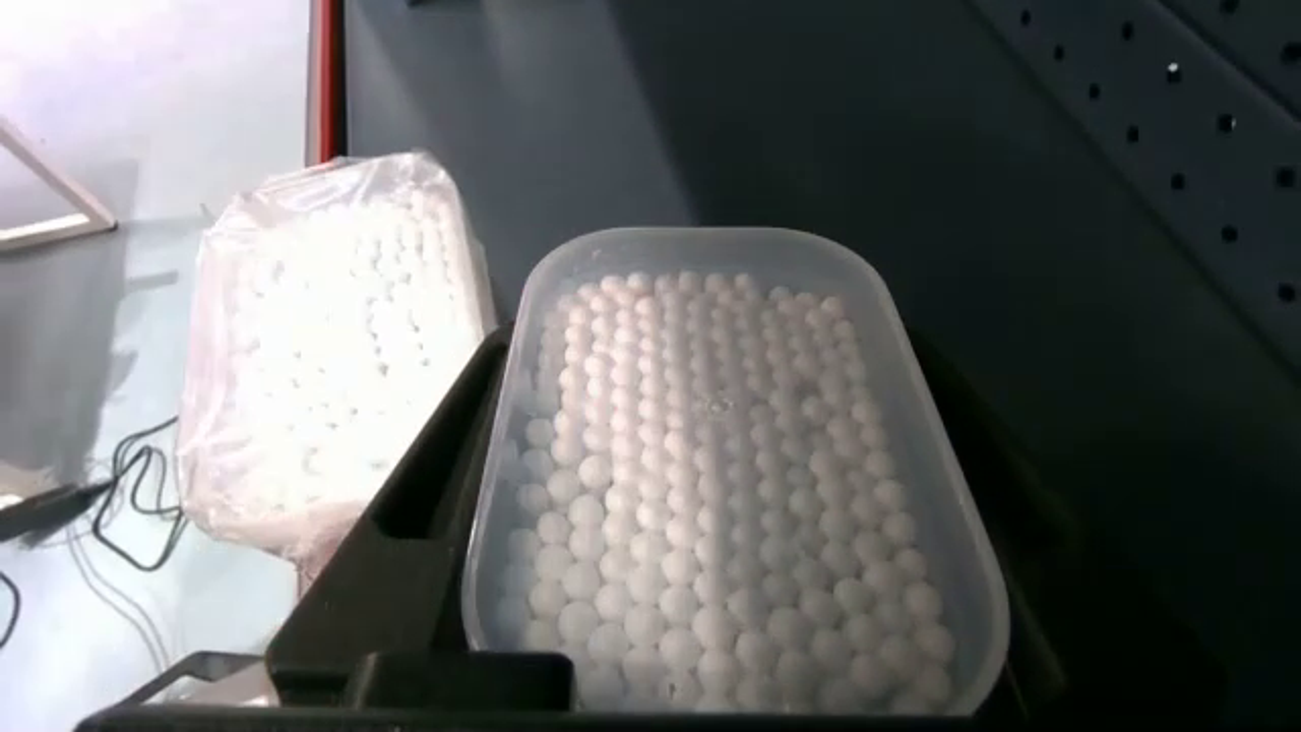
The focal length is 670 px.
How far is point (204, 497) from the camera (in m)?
0.129
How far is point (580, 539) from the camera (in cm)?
9.0
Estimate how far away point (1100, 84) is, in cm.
24.8
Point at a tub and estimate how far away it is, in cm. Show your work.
Position in the image: (305, 377)
Edges: (185, 512), (434, 158)
Size in the image = sqrt((434 - 185)^2 + (512 - 158)^2) = 433 px
Real size ≈ 9.3 cm
Distance = focal length * real size / size in the image = 670 * 9.3 / 433 = 14.4 cm
